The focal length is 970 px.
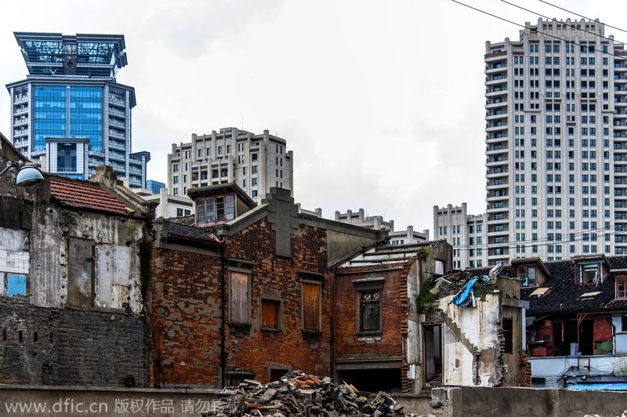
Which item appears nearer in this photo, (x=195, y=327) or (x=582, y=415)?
(x=582, y=415)

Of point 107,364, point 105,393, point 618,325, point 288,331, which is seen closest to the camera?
point 105,393

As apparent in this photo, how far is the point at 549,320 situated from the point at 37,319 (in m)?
31.6

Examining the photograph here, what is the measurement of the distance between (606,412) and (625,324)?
26.0 m

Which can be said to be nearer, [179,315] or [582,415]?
[582,415]

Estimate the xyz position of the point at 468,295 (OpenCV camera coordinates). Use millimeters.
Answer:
(6108, 3448, 38281)

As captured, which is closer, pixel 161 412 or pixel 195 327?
pixel 161 412

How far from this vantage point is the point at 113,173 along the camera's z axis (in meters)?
35.8

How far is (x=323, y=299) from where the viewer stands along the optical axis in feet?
133

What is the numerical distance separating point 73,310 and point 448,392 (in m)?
14.1

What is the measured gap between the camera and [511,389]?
23.2 m

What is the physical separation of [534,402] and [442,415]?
3361 millimetres

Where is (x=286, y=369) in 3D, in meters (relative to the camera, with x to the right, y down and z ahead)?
(-1.05, 6.28, 37.81)

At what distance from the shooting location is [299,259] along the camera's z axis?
39531 millimetres

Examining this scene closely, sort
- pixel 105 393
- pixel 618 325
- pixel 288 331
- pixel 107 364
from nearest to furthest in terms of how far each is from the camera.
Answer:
1. pixel 105 393
2. pixel 107 364
3. pixel 288 331
4. pixel 618 325

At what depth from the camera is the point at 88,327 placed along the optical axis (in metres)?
31.1

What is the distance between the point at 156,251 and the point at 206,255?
2301 millimetres

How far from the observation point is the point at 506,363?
3856cm

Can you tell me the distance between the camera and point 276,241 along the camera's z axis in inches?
1516

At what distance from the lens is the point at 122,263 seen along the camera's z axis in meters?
32.5

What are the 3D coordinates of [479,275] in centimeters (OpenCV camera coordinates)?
(680, 275, 3978)

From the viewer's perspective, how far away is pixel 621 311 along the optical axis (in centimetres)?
4994

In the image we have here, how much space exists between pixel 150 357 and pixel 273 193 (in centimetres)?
926
